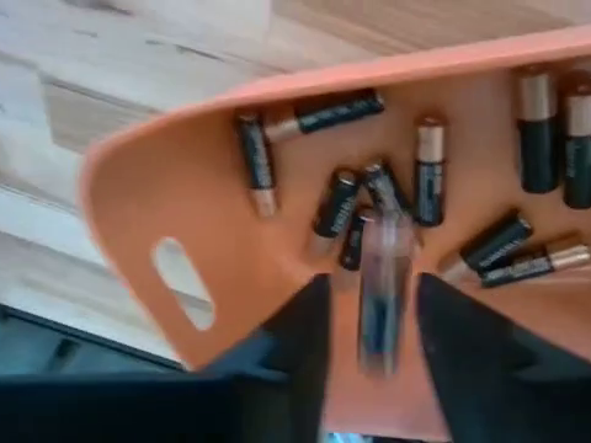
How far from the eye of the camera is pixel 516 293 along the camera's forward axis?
0.618ft

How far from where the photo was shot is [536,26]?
12.9 cm

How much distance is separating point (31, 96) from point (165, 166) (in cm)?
10.6

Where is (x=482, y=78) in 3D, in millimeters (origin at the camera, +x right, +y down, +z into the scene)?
(69, -53, 142)

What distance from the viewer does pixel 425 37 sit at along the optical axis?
14.2 cm

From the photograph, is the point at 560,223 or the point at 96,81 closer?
the point at 560,223

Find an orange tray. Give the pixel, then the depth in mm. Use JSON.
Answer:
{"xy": [186, 185], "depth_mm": 164}

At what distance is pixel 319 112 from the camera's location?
0.531 feet

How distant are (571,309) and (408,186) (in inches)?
4.00

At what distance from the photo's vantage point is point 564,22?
0.126 m

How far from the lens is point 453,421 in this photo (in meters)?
0.076

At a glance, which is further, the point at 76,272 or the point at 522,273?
the point at 76,272

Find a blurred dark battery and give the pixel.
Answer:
[381, 289]

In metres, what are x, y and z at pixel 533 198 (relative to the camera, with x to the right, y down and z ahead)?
(0.102, -0.010, 0.161)

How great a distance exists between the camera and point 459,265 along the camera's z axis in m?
0.182

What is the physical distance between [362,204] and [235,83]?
0.077 meters

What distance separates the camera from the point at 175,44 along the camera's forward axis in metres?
0.171

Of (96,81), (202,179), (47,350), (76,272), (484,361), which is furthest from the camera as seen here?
(47,350)
